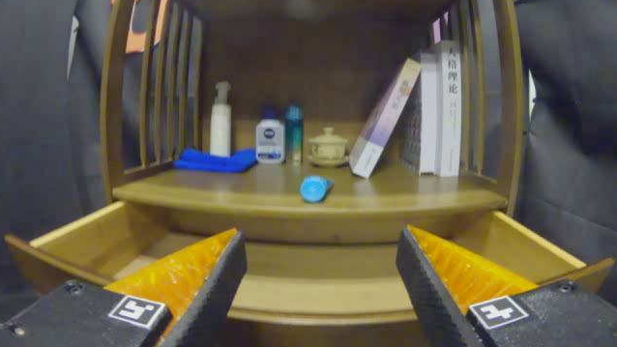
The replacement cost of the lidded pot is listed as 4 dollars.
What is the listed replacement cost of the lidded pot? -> 4 dollars
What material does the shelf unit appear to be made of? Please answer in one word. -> Wood
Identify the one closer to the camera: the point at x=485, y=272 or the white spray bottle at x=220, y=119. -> point at x=485, y=272
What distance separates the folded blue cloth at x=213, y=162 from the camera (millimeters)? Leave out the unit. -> 566
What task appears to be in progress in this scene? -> Placing items in an open drawer
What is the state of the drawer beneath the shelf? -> It is open
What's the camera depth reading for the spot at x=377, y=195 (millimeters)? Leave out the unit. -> 424
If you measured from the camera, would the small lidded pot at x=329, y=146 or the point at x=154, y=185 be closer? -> point at x=154, y=185
